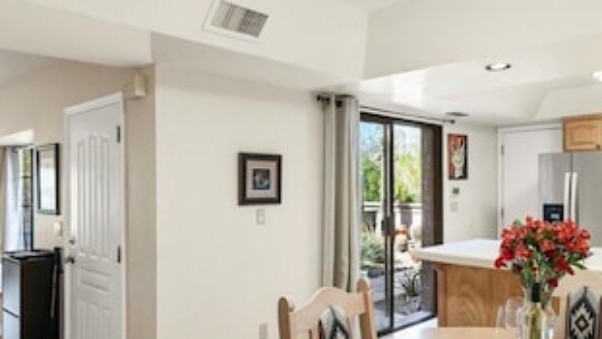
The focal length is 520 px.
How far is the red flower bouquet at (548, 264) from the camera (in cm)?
168.6
